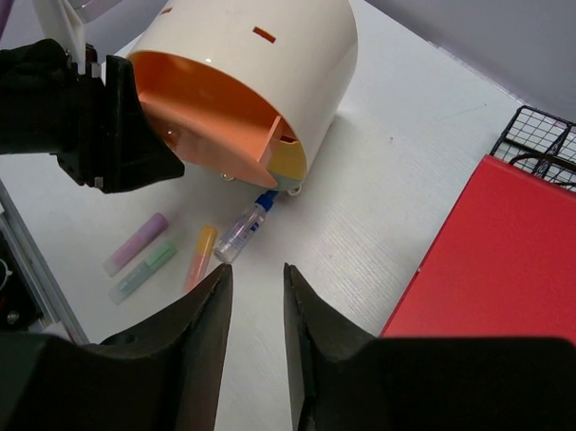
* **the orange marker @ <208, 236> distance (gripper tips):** 0.396 m.
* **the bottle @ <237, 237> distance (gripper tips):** 0.372 m.
